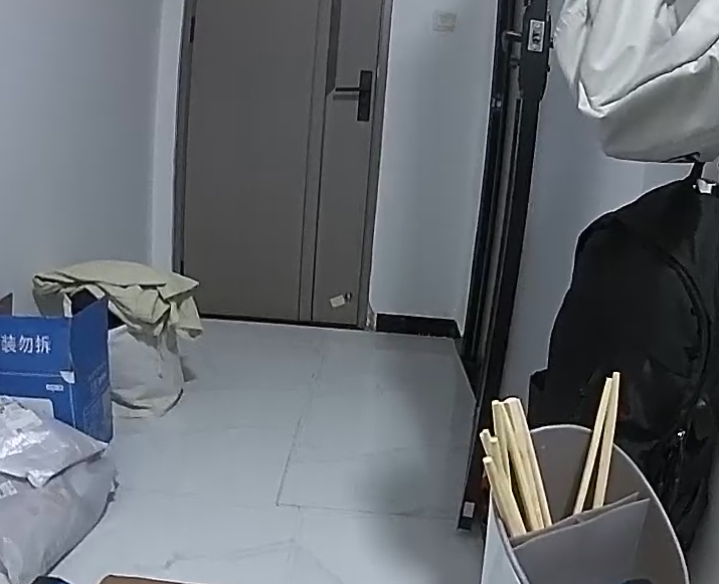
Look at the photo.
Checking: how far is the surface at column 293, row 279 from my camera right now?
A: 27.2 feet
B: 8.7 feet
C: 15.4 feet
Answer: B
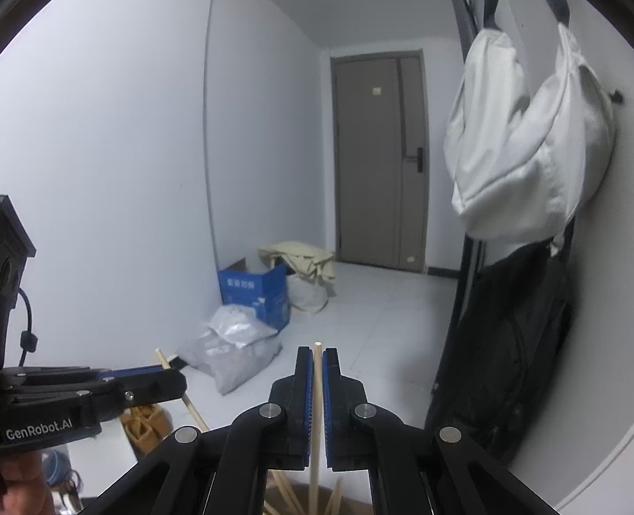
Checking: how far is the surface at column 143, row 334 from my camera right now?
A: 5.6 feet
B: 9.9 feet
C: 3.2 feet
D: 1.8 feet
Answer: C
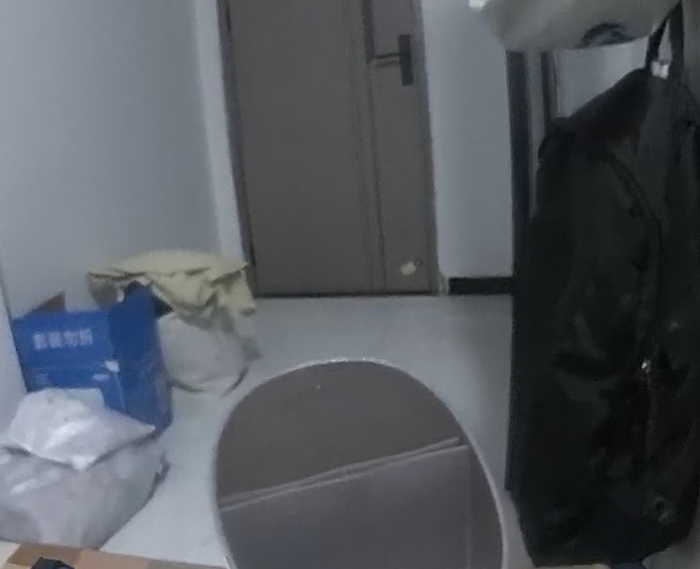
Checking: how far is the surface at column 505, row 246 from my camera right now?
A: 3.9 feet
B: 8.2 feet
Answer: B
